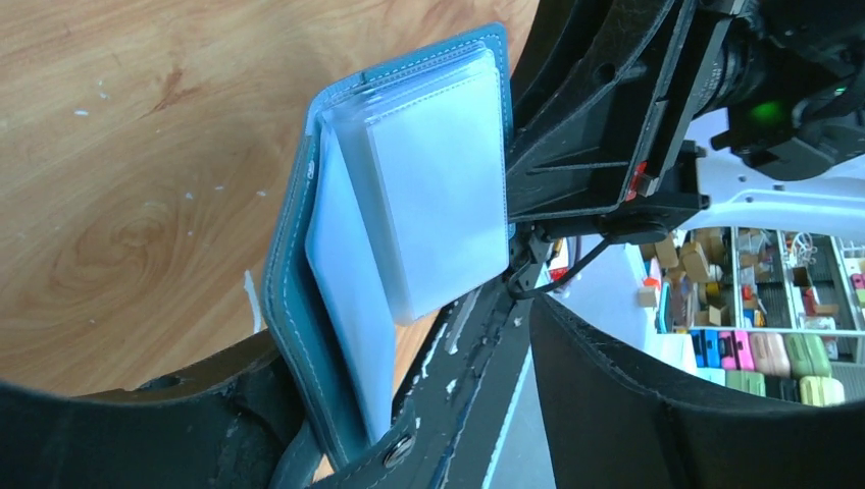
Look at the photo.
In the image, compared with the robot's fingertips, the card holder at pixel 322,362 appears lower.
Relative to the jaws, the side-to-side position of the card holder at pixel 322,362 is 0.9 inches to the left.
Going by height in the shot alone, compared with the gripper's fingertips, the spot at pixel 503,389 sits lower.
